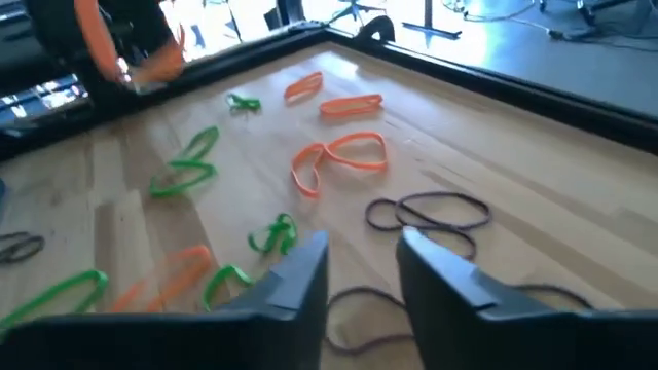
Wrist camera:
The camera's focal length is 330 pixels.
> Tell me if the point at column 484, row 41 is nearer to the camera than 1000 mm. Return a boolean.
false
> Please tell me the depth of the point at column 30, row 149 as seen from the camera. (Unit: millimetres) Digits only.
459
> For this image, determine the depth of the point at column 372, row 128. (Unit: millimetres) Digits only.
351
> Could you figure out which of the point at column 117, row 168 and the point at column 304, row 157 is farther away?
point at column 117, row 168
